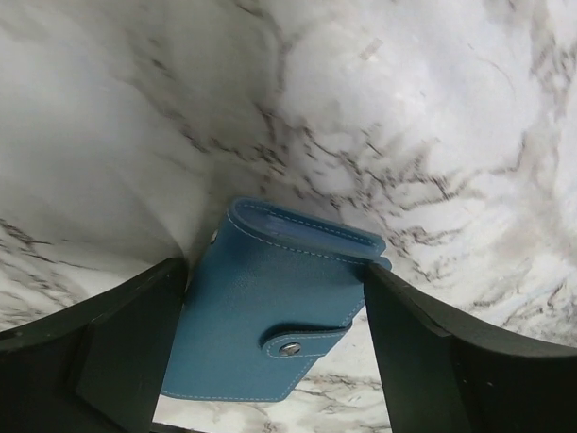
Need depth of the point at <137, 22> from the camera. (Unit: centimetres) 9.6
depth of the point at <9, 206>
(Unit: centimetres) 12.0
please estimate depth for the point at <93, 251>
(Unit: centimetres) 13.8
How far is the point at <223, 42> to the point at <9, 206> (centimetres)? 8.8
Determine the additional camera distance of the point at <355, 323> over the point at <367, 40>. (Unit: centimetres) 9.6
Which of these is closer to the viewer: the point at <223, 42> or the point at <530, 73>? point at <223, 42>
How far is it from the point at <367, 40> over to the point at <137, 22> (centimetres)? 6.4
